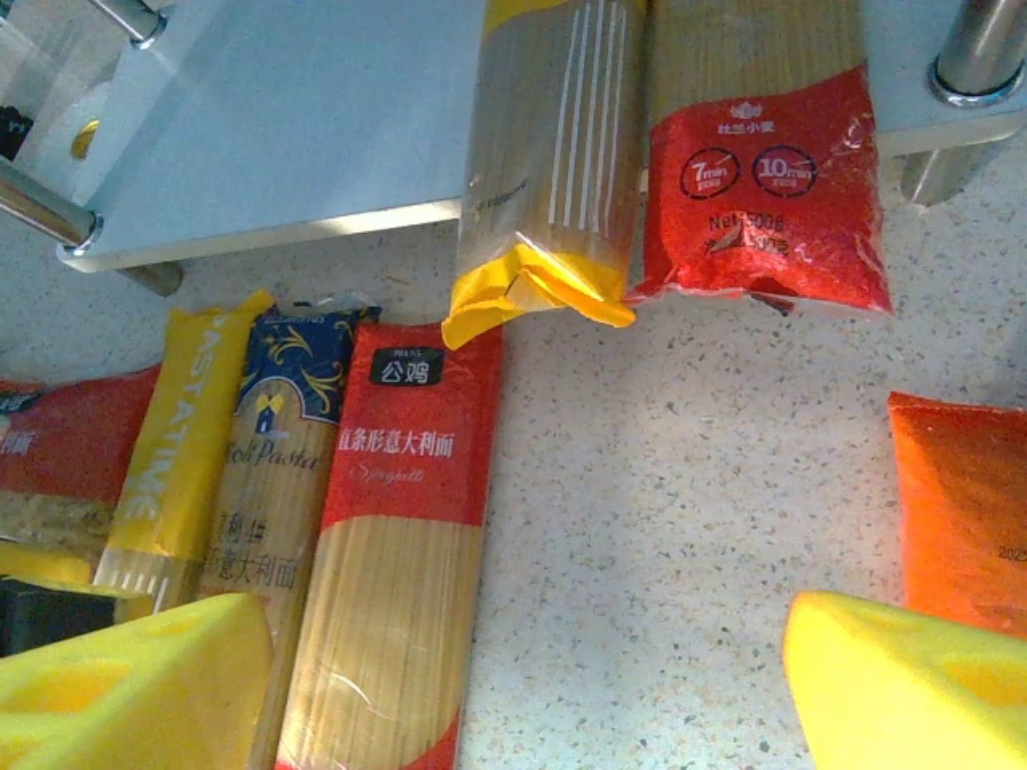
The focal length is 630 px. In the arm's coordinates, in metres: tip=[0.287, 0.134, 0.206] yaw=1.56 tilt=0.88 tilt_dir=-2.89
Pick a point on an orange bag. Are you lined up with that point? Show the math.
Orange bag: at (960, 456)
Spot straight below the gripper: (664, 635)
Gap right in the picture ≈ 0.112 m
Gap up in the picture ≈ 0.057 m
Picture right, in the arm's axes = (cos(yaw), sin(yaw)) = (cos(1.56), sin(1.56)) = (0.011, 1.000)
Picture up, in the arm's axes = (-sin(yaw), cos(yaw)) = (-1.000, 0.011)
Move = gap right * picture right + gap up * picture up = 0.112 * (0.011, 1.000) + 0.057 * (-1.000, 0.011) = (-0.056, 0.113) m
New position = tip + move = (0.287, 0.134) + (-0.056, 0.113) = (0.231, 0.247) m
Length of the move = sqrt((-0.056)^2 + 0.113^2) = 0.126 m
Lined up (within 0.02 m)? 0.126 >= 0.02, so no
